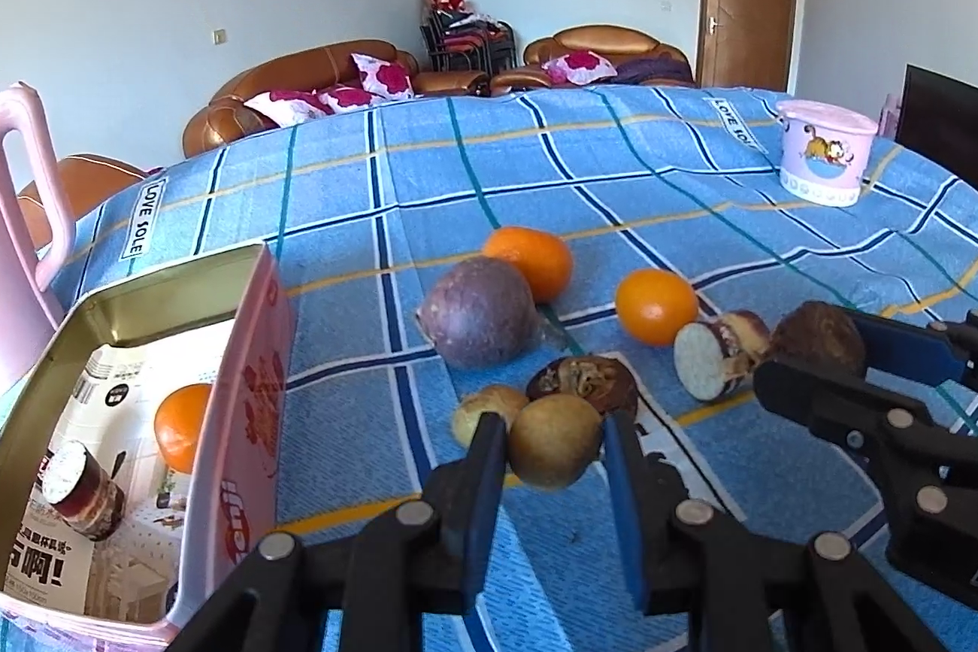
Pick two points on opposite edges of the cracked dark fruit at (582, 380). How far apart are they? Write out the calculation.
Real size ≈ 3.9 cm
Opposite edges: (537, 372), (639, 392)
Apparent size = √((639 - 537)² + (392 - 372)²) = 104 px
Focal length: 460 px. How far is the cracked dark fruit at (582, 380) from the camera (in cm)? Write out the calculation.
Distance from the camera = focal length · real size / apparent size = 460 · 3.9 / 104 = 17.2 cm
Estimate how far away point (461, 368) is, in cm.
18.7
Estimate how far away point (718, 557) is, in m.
0.07
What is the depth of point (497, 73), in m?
3.52
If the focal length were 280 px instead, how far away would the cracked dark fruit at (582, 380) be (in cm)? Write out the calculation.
Distance from the camera = focal length · real size / apparent size = 280 · 3.9 / 104 = 10.5 cm
